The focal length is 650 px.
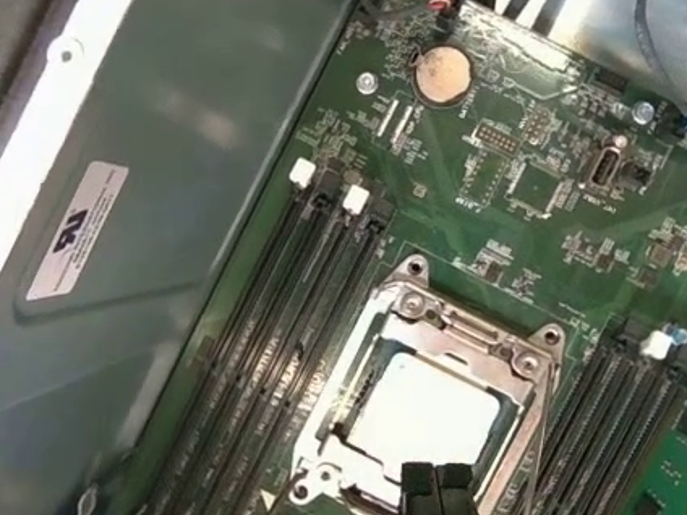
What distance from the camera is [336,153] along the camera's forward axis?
0.236 metres

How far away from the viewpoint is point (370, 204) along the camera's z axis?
0.738ft

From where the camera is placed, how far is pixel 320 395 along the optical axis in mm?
239

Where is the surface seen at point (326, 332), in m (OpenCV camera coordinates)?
(-0.006, 0.027, 0.238)

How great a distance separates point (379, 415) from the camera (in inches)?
9.05

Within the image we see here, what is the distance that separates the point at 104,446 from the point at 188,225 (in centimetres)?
9.3

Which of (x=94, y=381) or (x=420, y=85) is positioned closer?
(x=94, y=381)

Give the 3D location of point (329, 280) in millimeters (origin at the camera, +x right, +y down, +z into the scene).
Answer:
(-5, 9, 237)

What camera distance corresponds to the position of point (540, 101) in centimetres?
22.8

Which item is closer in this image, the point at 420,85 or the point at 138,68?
the point at 138,68

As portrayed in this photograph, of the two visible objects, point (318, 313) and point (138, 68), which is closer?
point (138, 68)

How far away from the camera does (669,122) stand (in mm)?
222

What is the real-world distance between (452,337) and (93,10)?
0.550 ft

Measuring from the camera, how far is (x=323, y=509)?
242mm

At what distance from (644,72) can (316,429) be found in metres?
0.183

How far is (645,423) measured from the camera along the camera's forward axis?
224 mm

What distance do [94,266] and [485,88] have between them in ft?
0.489

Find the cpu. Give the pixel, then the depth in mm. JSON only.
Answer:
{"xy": [426, 418], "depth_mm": 228}

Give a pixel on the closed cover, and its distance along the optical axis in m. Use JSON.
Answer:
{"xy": [443, 327], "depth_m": 0.228}
